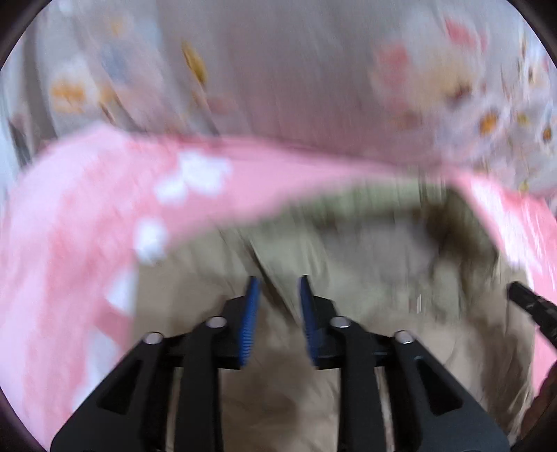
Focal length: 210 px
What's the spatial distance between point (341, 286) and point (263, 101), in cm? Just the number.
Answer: 24.9
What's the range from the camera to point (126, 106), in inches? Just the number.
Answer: 10.3
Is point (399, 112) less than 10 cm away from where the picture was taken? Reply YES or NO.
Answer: NO
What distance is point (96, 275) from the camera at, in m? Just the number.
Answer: 0.178
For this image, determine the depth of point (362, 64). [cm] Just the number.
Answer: 17.9
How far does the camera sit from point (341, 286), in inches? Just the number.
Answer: 6.8
